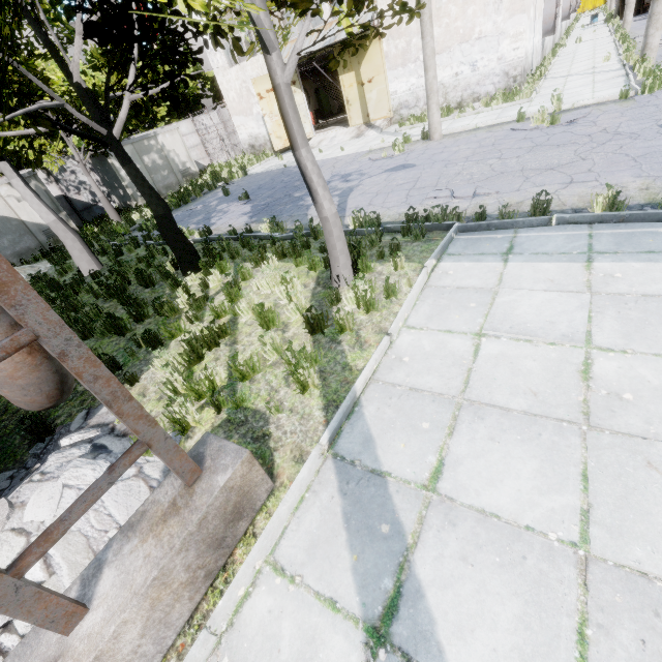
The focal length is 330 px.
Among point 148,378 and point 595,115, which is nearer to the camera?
point 148,378

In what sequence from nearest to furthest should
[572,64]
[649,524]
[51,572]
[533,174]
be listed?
[649,524] < [51,572] < [533,174] < [572,64]

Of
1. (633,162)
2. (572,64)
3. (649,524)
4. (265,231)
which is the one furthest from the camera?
(572,64)

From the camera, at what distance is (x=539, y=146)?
28.9ft

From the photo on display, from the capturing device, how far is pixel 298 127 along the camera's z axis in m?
4.55

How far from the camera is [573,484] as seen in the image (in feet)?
8.02

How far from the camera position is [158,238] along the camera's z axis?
39.6 feet

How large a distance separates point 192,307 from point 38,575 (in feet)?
14.7

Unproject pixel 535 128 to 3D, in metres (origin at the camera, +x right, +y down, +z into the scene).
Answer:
(6.27, -6.20, 10.16)

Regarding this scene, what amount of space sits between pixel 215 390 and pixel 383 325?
243 centimetres

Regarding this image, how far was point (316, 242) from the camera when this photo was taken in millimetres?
7770

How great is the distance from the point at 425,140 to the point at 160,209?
428 inches

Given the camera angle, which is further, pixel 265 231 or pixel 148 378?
pixel 265 231

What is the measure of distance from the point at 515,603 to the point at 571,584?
36 centimetres

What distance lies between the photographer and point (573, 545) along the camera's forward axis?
2.17 meters

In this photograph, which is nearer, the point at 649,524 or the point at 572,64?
the point at 649,524

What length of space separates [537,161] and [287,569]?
957 cm

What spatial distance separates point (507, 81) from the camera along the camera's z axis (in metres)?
15.6

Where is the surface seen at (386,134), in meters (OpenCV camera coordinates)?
(2.84, -10.08, 17.02)

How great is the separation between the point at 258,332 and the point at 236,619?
3.63 metres

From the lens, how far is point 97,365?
1.98 metres

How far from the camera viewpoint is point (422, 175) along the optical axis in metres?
9.66

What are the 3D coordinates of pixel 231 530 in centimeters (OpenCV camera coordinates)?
(-81, 162, 269)
